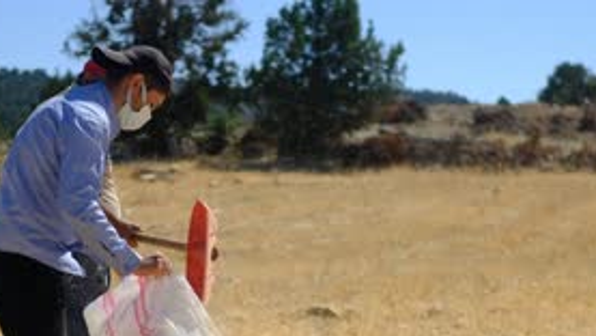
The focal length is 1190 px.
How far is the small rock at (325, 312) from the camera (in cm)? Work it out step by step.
Edge pixels: (305, 310), (341, 315)
Real size ≈ 28.1 cm
Size in the image = √((341 - 305)² + (315 - 310)²) = 36 px
Distance = focal length × real size / size in the image = 1190 × 28.1 / 36 = 928.9 cm
